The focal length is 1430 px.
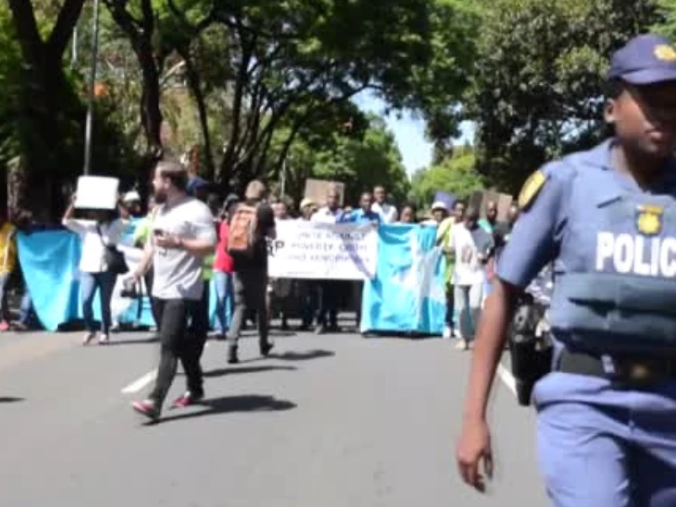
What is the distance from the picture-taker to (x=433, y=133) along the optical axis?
137ft

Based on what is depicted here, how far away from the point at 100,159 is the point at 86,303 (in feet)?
40.7

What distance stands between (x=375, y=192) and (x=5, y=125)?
34.9 feet

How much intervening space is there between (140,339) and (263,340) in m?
2.52

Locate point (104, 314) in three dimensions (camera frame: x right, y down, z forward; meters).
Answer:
(-2.60, 0.68, 15.92)

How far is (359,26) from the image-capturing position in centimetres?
3331

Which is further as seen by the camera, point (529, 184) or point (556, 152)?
point (556, 152)

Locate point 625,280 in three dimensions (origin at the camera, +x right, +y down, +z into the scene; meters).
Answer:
(0.72, 0.07, 3.57)

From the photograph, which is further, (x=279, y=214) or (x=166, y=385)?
(x=279, y=214)

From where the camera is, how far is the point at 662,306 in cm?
357

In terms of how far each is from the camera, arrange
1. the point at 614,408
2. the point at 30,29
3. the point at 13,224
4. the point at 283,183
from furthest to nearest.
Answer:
the point at 283,183, the point at 30,29, the point at 13,224, the point at 614,408

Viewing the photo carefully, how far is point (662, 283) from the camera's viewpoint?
11.7 feet

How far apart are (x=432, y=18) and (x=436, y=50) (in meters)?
0.87

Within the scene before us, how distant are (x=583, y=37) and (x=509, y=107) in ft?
9.55

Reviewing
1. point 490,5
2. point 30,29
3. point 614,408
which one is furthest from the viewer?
point 490,5

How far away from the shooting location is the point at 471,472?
12.1 ft

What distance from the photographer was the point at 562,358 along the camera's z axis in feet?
12.1

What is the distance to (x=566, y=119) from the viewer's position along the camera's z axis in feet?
124

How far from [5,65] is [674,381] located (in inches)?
1138

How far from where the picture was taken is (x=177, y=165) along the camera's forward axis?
9988 mm

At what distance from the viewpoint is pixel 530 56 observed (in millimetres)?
37203

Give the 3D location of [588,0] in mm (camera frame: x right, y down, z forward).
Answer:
(6351, -6405, 35993)

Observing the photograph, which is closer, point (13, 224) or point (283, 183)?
point (13, 224)
